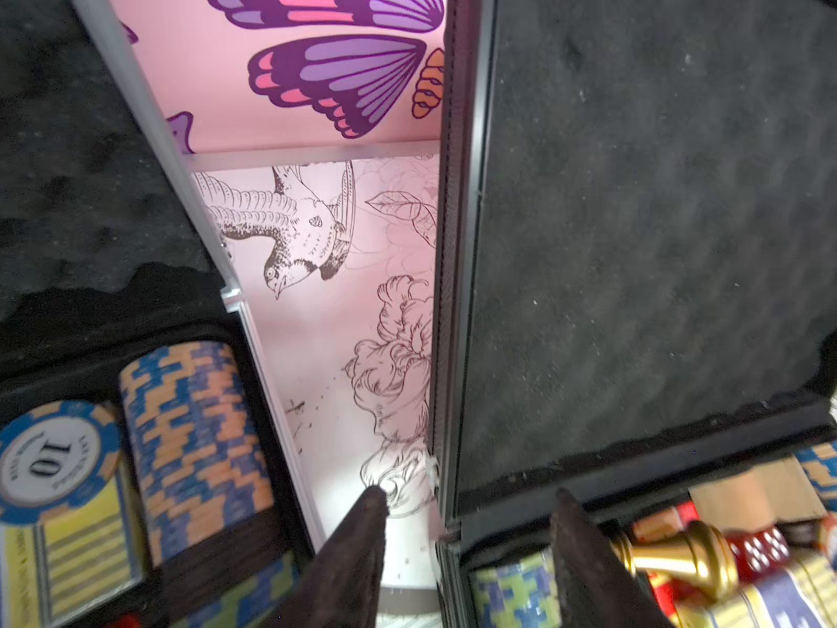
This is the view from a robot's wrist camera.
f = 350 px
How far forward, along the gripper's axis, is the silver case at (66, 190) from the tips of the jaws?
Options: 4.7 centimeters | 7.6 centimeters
4.7 centimeters
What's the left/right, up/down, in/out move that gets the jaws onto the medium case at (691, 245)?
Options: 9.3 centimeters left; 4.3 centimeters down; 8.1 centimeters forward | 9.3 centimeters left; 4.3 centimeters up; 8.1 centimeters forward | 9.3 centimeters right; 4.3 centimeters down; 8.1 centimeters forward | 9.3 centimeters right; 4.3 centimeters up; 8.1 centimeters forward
9.3 centimeters right; 4.3 centimeters up; 8.1 centimeters forward
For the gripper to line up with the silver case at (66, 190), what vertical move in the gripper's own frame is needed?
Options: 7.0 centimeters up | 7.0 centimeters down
7.0 centimeters up
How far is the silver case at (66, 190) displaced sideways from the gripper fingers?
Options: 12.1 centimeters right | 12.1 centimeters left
12.1 centimeters left
